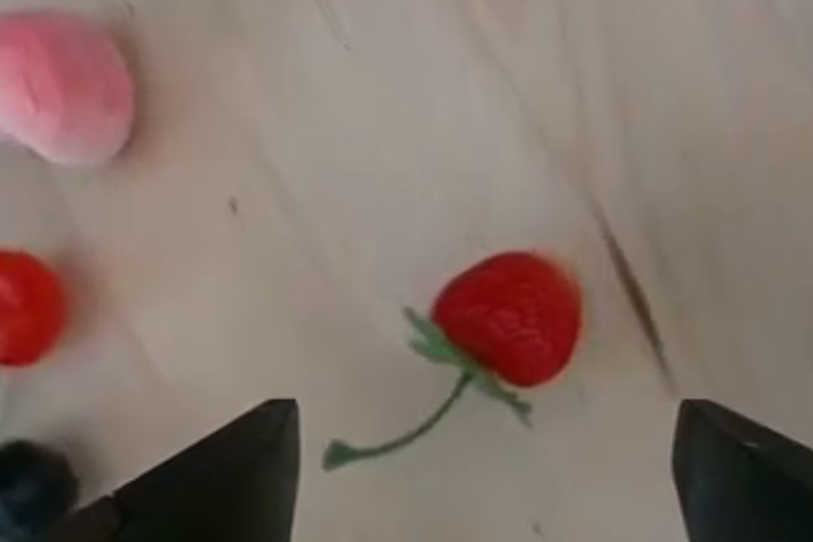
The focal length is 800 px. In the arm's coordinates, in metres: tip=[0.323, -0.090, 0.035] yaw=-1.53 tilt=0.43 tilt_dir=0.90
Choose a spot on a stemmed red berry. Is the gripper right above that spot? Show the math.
Stemmed red berry: at (511, 316)
Going straight down, the gripper lands at: (548, 386)
Gap right in the picture ≈ -0.003 m
Gap up in the picture ≈ 0.015 m
Picture right, in the arm's axes = (cos(yaw), sin(yaw)) = (cos(-1.53), sin(-1.53)) = (0.041, -0.999)
Picture up, in the arm's axes = (-sin(yaw), cos(yaw)) = (0.999, 0.041)
Move = gap right × picture right + gap up × picture up = -0.003 × (0.041, -0.999) + 0.015 × (0.999, 0.041) = (0.015, 0.004) m
Target = tip + move = (0.323, -0.090) + (0.015, 0.004) = (0.338, -0.086) m
Length of the move = √(0.015² + 0.004²) = 0.016 m
Lined up (within 0.02 m)? 0.016 < 0.02, so yes
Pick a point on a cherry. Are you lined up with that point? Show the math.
Cherry: at (3, 309)
Going straight down, the gripper lands at: (548, 386)
Gap right in the picture ≈ -0.110 m
Gap up in the picture ≈ 0.015 m
Picture right, in the arm's axes = (cos(yaw), sin(yaw)) = (cos(-1.53), sin(-1.53)) = (0.041, -0.999)
Picture up, in the arm's axes = (-sin(yaw), cos(yaw)) = (0.999, 0.041)
Move = gap right × picture right + gap up × picture up = -0.110 × (0.041, -0.999) + 0.015 × (0.999, 0.041) = (0.010, 0.111) m
Target = tip + move = (0.323, -0.090) + (0.010, 0.111) = (0.333, 0.021) m
Length of the move = √(0.010² + 0.111²) = 0.111 m
Lined up (within 0.02 m)? 0.111 ≥ 0.02, so no
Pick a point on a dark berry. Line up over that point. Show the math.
Dark berry: at (16, 491)
Going straight down, the gripper lands at: (548, 386)
Gap right in the picture ≈ -0.111 m
Gap up in the picture ≈ -0.025 m
Picture right, in the arm's axes = (cos(yaw), sin(yaw)) = (cos(-1.53), sin(-1.53)) = (0.041, -0.999)
Picture up, in the arm's axes = (-sin(yaw), cos(yaw)) = (0.999, 0.041)
Move = gap right × picture right + gap up × picture up = -0.111 × (0.041, -0.999) + (-0.025) × (0.999, 0.041) = (-0.030, 0.110) m
Target = tip + move = (0.323, -0.090) + (-0.030, 0.110) = (0.293, 0.020) m
Length of the move = √((-0.030)² + 0.110²) = 0.114 m
Lined up before the move (within 0.02 m)? 0.114 ≥ 0.02, so no
